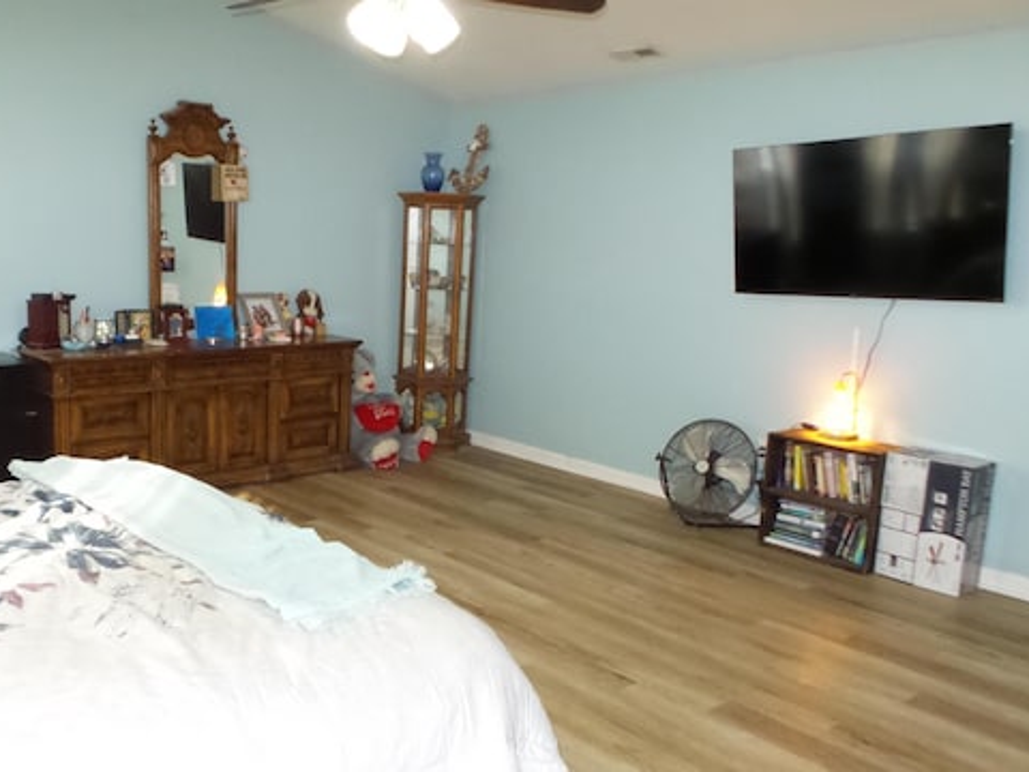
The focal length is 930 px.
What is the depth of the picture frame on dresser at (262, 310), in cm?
557.0
